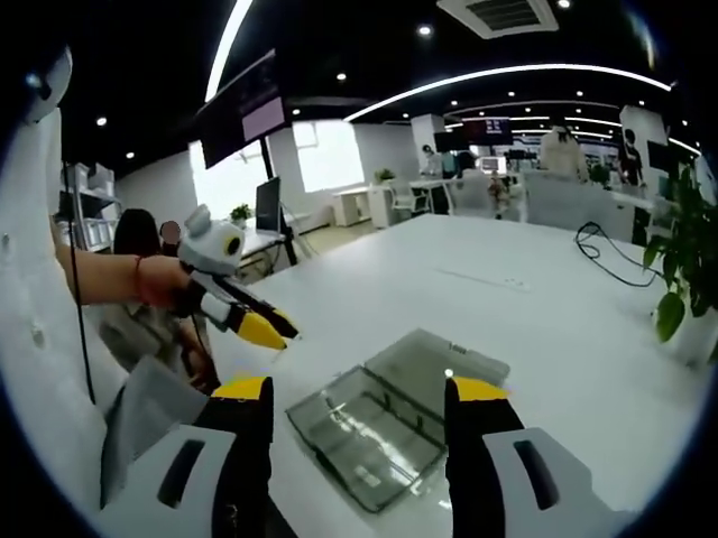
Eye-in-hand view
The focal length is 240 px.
What's the depth of the box at 381,420 in this frame (centimeters)? Roughly is fine. Number only.
Answer:
25
How far is the box at 381,420 from the surface at 270,186 (centimeters)? Roughly is fine. Number only.
Answer:
96
What's the spatial distance between the surface at 292,432 and the surface at 320,311 (centimeters)? Roughly is fine. Number only.
Answer:
31
